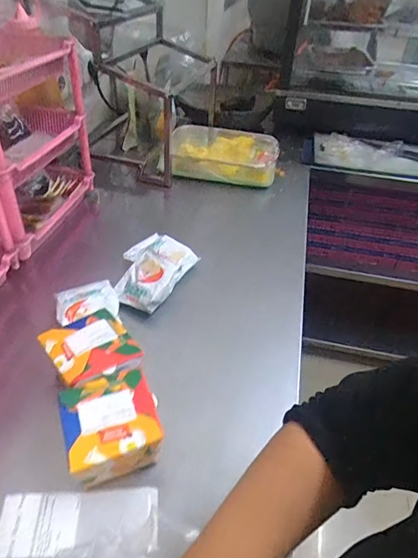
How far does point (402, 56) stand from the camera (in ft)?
4.25

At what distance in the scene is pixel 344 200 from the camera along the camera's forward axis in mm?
1251

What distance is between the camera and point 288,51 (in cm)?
165.9

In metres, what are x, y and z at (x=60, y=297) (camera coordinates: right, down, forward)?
(-0.237, 0.029, 0.644)

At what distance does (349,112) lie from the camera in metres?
1.27

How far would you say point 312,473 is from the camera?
306mm

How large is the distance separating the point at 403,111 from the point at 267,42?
0.82 m

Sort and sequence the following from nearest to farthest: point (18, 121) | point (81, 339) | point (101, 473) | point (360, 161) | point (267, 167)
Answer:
point (101, 473)
point (81, 339)
point (18, 121)
point (267, 167)
point (360, 161)

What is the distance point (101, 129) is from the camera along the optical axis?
1215 mm

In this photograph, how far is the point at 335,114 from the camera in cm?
126.0

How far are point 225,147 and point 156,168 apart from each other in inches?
7.75

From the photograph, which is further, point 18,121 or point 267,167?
point 267,167

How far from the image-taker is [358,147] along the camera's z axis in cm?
120.2

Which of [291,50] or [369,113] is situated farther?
[291,50]

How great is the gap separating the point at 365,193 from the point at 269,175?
36.1cm

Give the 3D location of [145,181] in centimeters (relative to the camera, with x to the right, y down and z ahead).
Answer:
(-16.1, -24.7, 102.7)

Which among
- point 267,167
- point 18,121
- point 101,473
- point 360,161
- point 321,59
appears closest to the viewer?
point 101,473

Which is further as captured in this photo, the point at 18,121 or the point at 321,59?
the point at 321,59

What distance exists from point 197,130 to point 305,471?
0.95m

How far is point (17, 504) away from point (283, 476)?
0.30m

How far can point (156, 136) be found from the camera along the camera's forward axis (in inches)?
45.08

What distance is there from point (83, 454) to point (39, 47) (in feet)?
2.51

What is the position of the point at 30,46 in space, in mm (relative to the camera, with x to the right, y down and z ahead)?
(-348, -450, 789)
